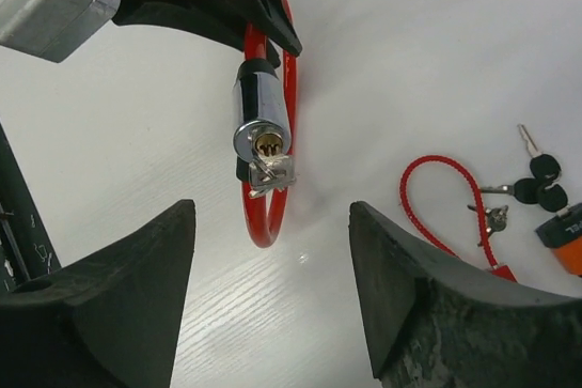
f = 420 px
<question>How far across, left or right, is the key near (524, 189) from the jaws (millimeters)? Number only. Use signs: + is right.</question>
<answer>210</answer>
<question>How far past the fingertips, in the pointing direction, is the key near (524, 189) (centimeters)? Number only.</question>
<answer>12.3</answer>
